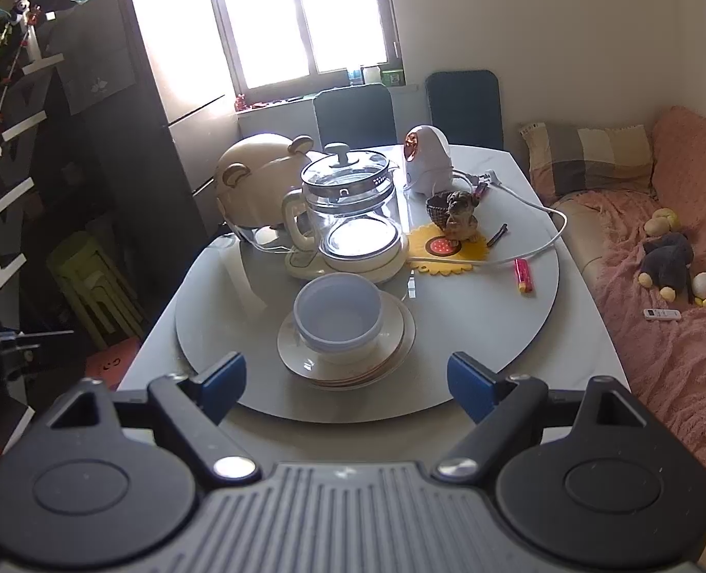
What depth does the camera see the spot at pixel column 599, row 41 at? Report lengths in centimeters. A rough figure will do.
127
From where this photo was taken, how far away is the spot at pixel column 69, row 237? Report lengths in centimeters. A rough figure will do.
152
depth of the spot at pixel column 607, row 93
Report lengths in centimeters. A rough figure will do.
142
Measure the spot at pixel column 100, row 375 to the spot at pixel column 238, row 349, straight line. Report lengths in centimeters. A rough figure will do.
139
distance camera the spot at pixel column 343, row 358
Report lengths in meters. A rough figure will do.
0.48
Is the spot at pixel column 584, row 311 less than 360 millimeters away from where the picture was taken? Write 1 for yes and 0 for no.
0
